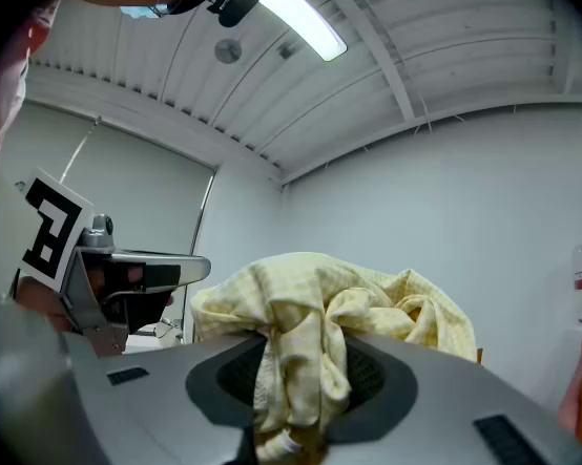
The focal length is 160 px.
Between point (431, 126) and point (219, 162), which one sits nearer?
point (431, 126)

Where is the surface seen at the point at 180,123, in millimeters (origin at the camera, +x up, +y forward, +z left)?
(1254, 1456, 1284)

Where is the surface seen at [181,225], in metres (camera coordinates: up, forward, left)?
(0.099, 1.689, 1.284)

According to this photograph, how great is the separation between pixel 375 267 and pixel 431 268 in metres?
0.452

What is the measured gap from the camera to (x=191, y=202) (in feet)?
5.861

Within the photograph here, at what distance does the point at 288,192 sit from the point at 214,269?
149.8cm

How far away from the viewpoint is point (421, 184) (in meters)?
1.098

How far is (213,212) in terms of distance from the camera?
1.772 meters

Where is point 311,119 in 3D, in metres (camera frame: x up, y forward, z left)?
(1.263, 1.558, -0.203)

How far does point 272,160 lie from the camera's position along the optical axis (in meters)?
2.259

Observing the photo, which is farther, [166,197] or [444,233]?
[166,197]

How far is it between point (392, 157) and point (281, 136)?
132.3 cm

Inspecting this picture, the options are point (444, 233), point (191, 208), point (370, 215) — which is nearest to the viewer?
point (444, 233)

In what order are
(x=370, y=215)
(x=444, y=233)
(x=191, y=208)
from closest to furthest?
1. (x=444, y=233)
2. (x=370, y=215)
3. (x=191, y=208)

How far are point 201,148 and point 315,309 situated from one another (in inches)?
91.56

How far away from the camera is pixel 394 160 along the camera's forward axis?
134.2cm

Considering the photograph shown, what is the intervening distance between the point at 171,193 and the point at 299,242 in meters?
1.659

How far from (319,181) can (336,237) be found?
33.38 inches

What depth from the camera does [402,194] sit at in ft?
3.968

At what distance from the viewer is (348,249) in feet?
4.823

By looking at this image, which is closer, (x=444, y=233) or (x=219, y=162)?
(x=444, y=233)

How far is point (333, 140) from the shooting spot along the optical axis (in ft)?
5.824

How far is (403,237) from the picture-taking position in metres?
1.115
